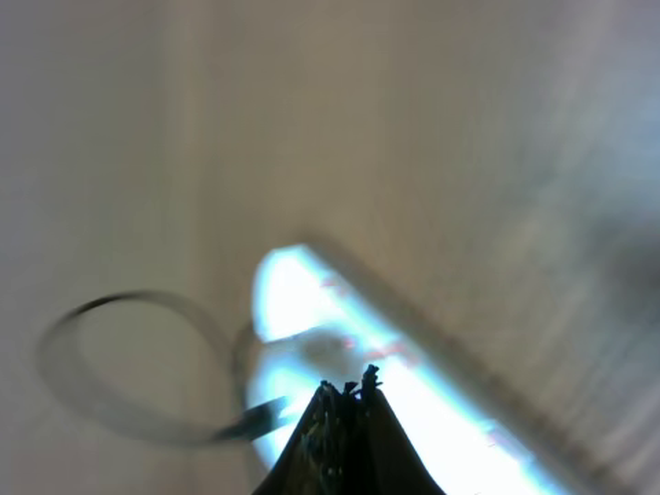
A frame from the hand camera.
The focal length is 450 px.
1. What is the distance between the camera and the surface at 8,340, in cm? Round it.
48 cm.
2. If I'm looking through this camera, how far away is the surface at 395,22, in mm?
173 mm.
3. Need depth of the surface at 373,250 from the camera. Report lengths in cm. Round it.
21 cm.
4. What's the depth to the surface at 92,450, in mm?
624 mm.
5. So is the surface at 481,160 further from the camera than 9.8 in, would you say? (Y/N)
N.
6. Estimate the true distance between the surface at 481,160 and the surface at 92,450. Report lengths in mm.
674 mm.
